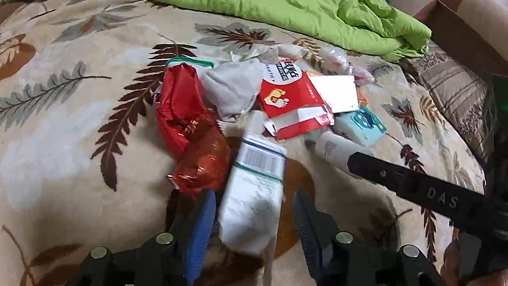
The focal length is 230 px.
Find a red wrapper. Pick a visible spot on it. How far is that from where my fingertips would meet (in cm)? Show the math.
Where the fingertips would meet: at (254, 194), depth ≈ 13.1 cm
Red wrapper: at (181, 104), depth ≈ 17.9 cm
Ahead = object depth − fingertip depth = 17.9 − 13.1 = 4.8 cm
Right of the fingertips ≈ -6.0 cm
Down from the fingertips ≈ -6.0 cm
Distance = √(ahead² + right² + down²) = √(4.8² + (-6.0)² + (-6.0)²) = 9.7 cm
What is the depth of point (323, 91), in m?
0.277
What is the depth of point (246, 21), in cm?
44.2
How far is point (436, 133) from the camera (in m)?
0.395
